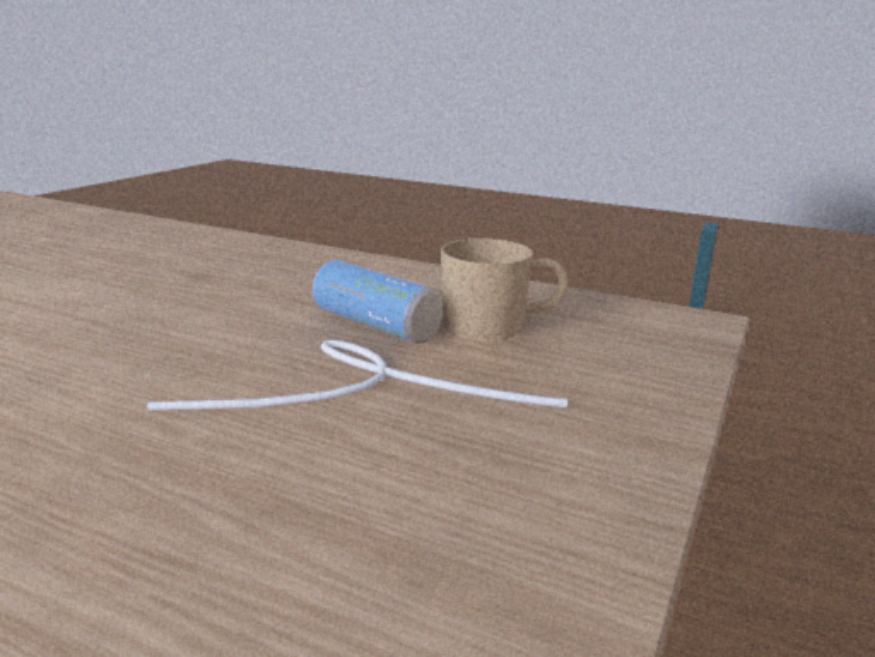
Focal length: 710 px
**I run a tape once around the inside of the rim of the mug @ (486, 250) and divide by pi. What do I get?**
Approximately 83 millimetres

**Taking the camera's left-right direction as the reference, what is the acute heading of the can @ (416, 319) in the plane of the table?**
Approximately 41°

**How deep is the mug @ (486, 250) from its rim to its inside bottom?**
Approximately 73 millimetres

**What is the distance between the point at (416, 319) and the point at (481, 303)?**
Approximately 63 millimetres

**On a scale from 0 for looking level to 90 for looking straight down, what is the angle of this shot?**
Approximately 22°

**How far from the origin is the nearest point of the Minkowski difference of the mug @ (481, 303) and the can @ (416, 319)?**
Approximately 7 millimetres

